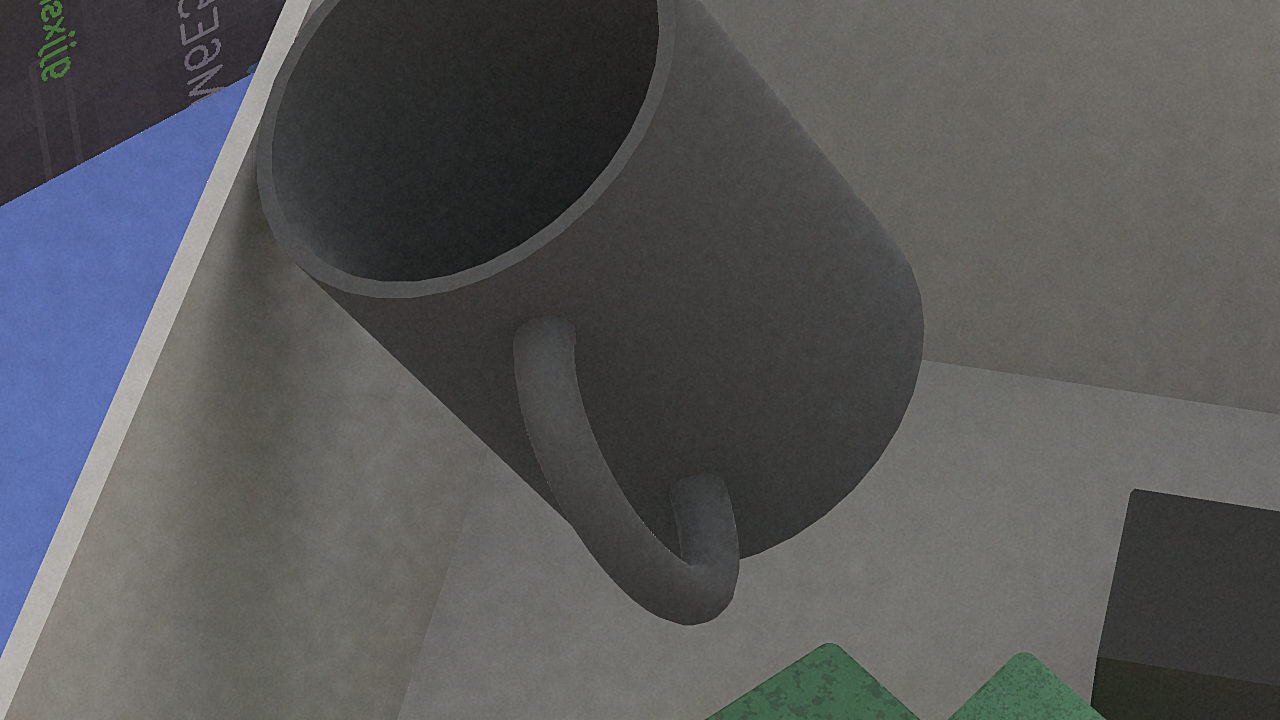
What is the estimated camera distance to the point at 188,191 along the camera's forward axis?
0.969 m

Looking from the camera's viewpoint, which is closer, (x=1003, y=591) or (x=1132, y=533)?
(x=1132, y=533)

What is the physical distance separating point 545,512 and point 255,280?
226 millimetres

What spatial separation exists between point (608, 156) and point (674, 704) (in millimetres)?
174

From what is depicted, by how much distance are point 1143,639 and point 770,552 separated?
0.412 ft

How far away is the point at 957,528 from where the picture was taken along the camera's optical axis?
88.6 centimetres

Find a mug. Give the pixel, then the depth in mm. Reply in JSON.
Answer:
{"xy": [626, 303], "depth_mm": 634}

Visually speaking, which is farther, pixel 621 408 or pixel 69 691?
pixel 621 408

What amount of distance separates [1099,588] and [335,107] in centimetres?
26.9

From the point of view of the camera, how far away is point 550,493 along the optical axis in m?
0.690

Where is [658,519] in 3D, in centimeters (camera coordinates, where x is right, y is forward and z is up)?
(0.3, 68.4, -2.8)

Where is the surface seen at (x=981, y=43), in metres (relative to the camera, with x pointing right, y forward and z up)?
(0.074, 0.850, 0.069)

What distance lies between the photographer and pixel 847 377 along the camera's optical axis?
0.678 meters

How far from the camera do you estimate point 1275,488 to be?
89.4 centimetres

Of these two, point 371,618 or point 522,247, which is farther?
point 371,618

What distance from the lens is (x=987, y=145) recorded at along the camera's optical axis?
87.1 centimetres

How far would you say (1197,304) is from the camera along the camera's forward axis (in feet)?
2.923

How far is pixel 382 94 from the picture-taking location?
682mm
